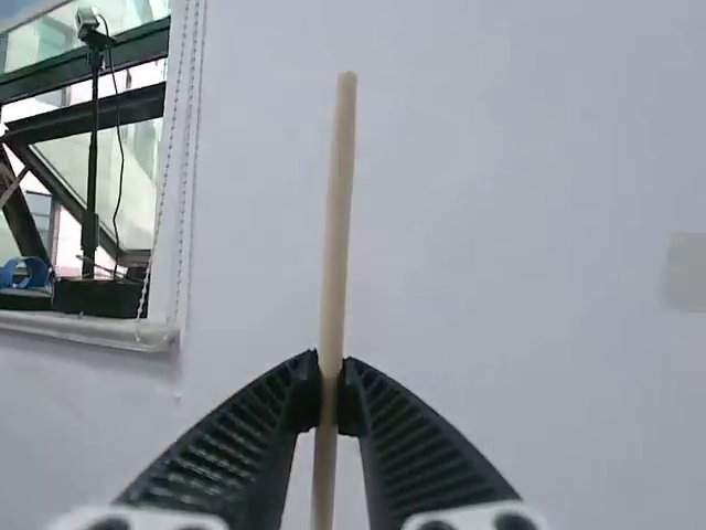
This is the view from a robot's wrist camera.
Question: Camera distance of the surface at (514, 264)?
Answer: Its depth is about 40.8 cm.

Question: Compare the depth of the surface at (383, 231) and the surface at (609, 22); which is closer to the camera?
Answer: The closer one is the surface at (609, 22).

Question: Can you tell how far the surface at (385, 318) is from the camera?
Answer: Its depth is about 45.8 cm.

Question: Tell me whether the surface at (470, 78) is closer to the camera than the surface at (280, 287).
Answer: Yes

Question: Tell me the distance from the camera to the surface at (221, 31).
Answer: It's roughly 56.4 cm from the lens.

